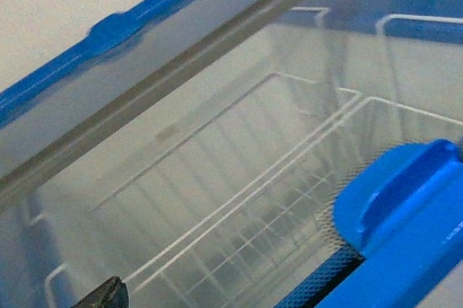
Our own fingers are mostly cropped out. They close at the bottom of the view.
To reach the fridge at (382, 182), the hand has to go right.
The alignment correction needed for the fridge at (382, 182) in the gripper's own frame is 5.3 cm right and 4.0 cm down.
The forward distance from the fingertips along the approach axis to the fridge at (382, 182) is 13.3 cm.
